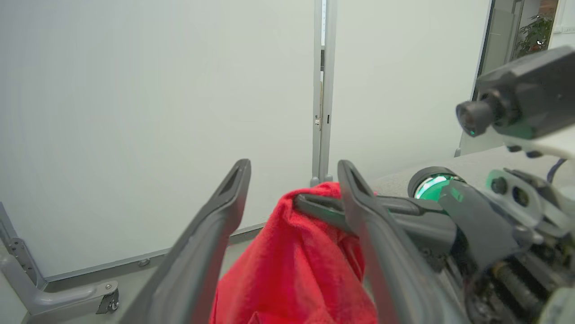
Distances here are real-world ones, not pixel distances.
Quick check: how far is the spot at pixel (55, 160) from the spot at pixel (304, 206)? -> 772 millimetres
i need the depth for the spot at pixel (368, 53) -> 848 millimetres
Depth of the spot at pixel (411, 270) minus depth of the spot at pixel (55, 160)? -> -499 millimetres
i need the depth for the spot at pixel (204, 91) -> 661 millimetres
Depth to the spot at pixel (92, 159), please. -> 594 millimetres
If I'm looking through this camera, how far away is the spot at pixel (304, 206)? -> 117 millimetres
